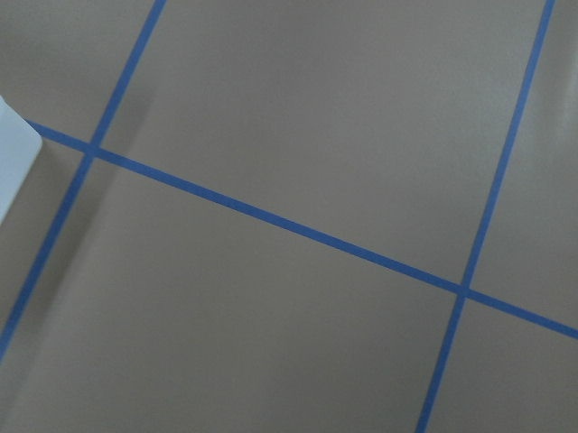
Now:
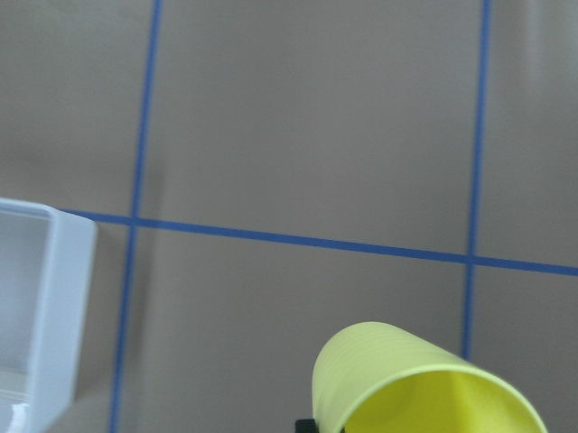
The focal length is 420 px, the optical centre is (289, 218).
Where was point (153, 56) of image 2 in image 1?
out of view
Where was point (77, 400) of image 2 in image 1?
out of view
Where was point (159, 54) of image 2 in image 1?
out of view
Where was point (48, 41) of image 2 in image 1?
out of view
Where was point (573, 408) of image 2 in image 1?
out of view
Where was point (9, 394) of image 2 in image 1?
out of view
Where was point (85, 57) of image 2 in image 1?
out of view
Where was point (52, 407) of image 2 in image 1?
out of view
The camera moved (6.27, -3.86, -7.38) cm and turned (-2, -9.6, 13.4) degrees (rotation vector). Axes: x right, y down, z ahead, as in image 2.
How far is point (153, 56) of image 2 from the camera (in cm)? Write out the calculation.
Match in image 1: out of view, so can't triangulate
Depth ≈ 50.8 cm
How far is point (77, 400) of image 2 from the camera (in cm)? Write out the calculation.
Match in image 1: out of view, so can't triangulate
Depth ≈ 48.6 cm
